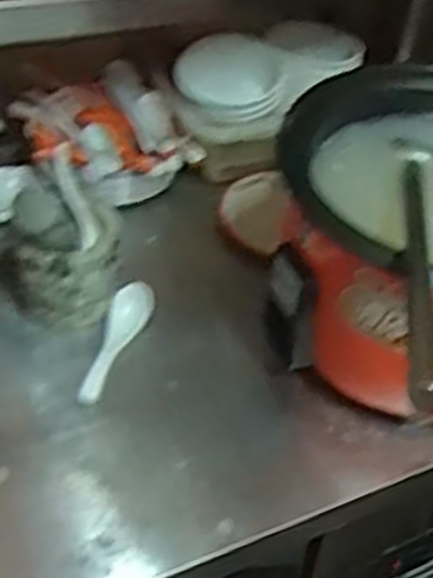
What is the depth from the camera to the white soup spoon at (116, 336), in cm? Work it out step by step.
Opposite edges: (144, 282), (83, 404)
Physical span parallel to the image plane ≈ 13.7 cm
Span in the image = sqrt((144 - 83)^2 + (404 - 282)^2) = 136 px
Focal length ≈ 900 px
Depth = focal length * physical span / span in the image = 900 * 13.7 / 136 = 90.7 cm
